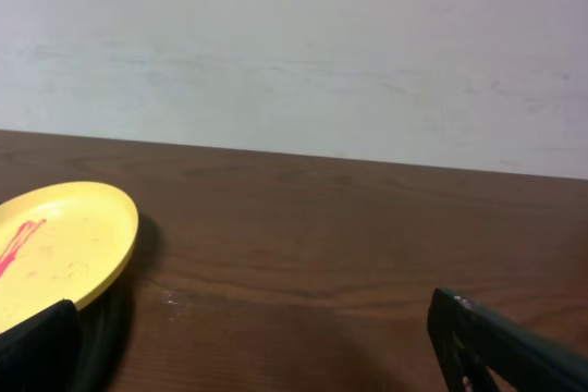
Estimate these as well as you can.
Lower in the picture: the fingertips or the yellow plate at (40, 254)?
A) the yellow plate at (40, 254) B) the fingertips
B
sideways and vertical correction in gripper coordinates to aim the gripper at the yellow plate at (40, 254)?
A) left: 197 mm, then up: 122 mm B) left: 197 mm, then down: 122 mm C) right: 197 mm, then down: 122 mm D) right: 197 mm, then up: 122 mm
B
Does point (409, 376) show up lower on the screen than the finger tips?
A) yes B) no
A
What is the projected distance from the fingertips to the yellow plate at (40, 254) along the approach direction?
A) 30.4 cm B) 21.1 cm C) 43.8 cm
B
